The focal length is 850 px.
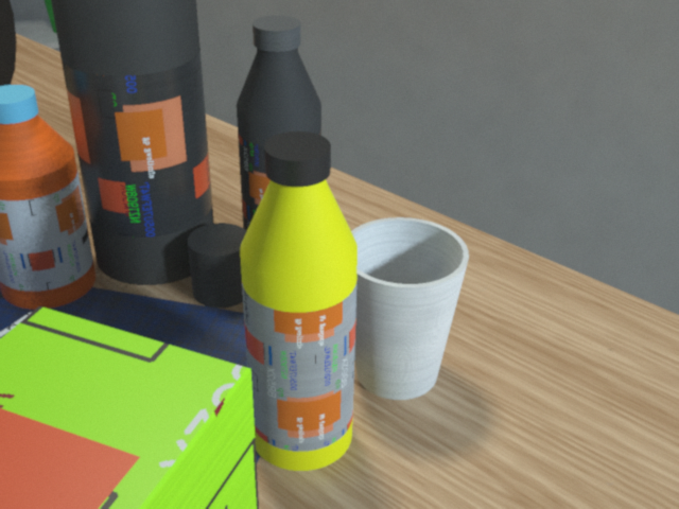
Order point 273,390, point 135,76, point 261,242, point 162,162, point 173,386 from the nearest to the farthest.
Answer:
point 173,386, point 261,242, point 273,390, point 135,76, point 162,162

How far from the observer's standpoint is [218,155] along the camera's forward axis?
76.8 centimetres

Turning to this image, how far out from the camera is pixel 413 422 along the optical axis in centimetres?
49.1

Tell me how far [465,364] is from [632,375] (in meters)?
0.103

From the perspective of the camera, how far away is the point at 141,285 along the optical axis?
59.9 centimetres

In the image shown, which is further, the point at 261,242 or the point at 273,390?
the point at 273,390

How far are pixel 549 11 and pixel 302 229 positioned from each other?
446 mm

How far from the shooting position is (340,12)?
0.893 m

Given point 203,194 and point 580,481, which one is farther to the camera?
point 203,194

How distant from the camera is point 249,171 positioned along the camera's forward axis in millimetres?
564

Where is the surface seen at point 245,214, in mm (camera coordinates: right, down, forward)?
(-65, -28, 590)

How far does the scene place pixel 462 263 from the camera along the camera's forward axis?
0.468 m

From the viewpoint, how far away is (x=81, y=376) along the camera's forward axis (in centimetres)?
23.4

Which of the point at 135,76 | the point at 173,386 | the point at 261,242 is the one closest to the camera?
the point at 173,386

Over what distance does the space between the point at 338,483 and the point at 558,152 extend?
44.5 cm

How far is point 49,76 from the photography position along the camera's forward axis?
3.005ft

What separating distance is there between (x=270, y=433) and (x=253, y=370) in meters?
0.038

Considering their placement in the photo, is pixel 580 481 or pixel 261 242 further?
pixel 580 481

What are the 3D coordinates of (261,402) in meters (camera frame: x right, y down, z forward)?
(-0.040, 0.077, 0.442)

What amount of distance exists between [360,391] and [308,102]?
18.5 centimetres

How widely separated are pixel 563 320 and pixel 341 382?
0.667 feet

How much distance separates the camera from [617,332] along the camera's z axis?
56.3 cm

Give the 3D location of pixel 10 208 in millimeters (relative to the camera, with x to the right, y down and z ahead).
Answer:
(-205, -29, 531)
